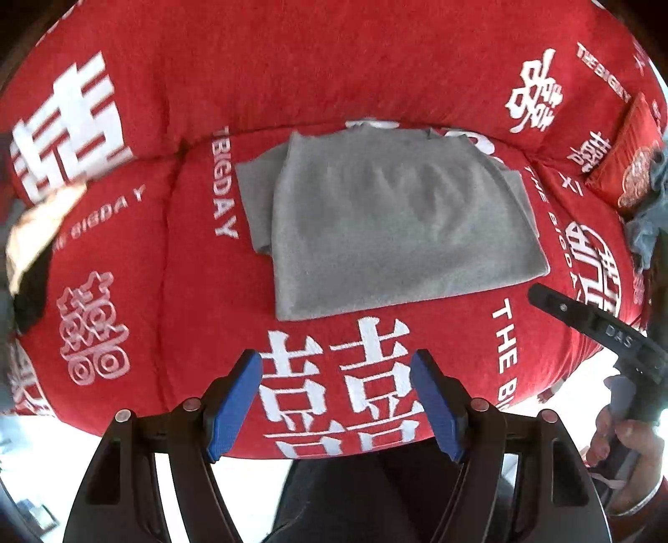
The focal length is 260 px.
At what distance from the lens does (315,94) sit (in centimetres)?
30.1

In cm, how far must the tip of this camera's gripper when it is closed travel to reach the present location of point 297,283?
17.2

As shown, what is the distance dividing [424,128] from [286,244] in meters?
0.343

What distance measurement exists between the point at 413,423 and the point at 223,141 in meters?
0.533

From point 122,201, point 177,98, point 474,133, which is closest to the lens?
point 177,98

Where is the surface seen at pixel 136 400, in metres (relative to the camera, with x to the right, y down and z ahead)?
(-0.307, 0.179, 0.279)

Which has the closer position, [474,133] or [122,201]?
[122,201]

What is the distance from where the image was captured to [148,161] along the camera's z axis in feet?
1.162

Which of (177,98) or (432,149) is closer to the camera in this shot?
(177,98)

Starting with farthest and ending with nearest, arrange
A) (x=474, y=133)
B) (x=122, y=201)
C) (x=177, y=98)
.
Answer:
(x=474, y=133), (x=122, y=201), (x=177, y=98)

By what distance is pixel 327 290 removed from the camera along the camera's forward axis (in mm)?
302

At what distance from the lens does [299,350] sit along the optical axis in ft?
0.981

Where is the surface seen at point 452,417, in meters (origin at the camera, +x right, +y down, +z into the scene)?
(0.039, 0.044, 0.071)

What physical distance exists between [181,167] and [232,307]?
0.977 ft

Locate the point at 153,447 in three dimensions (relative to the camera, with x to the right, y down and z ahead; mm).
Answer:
(-67, 59, 62)

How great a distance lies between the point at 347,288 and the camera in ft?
1.000

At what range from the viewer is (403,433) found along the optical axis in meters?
0.315

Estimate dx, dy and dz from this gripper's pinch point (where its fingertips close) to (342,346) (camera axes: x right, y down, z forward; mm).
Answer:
(9, 40, 172)

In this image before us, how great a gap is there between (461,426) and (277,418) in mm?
283

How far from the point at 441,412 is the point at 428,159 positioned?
38.5 cm

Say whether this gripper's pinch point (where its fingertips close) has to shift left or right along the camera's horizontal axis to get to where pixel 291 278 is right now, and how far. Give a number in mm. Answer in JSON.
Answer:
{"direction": "left", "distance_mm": 50}

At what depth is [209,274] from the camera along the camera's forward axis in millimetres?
318

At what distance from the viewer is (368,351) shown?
0.999ft

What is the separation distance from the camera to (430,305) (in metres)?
0.319

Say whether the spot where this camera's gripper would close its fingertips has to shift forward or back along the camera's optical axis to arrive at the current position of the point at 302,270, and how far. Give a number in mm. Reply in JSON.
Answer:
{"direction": "forward", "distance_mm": 168}

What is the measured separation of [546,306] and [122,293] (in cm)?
52.9
